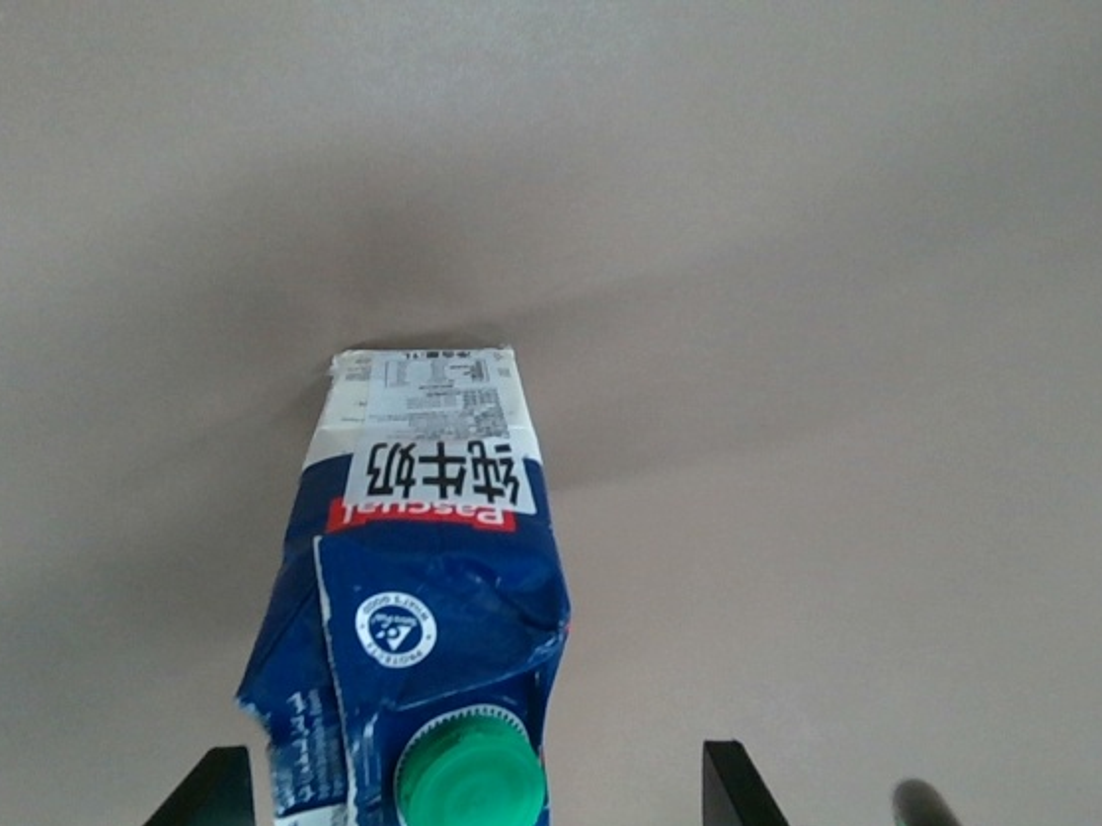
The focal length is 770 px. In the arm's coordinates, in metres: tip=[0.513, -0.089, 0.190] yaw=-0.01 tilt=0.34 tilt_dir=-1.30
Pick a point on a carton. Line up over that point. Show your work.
Carton: at (419, 662)
Spot straight below the gripper: (477, 755)
Offset right in the picture: about -0.010 m
Offset up in the picture: about 0.021 m
Picture right, in the arm's axes = (cos(yaw), sin(yaw)) = (cos(-0.01), sin(-0.01)) = (1.000, -0.010)
Picture up, in the arm's axes = (-sin(yaw), cos(yaw)) = (0.010, 1.000)
Move = offset right * picture right + offset up * picture up = -0.010 * (1.000, -0.010) + 0.021 * (0.010, 1.000) = (-0.010, 0.021) m
Goal = tip + move = (0.513, -0.089) + (-0.010, 0.021) = (0.503, -0.068) m
Length of the move = sqrt((-0.010)^2 + 0.021^2) = 0.023 m
Already lined up (within 0.02 m)? 0.023 >= 0.02, so no
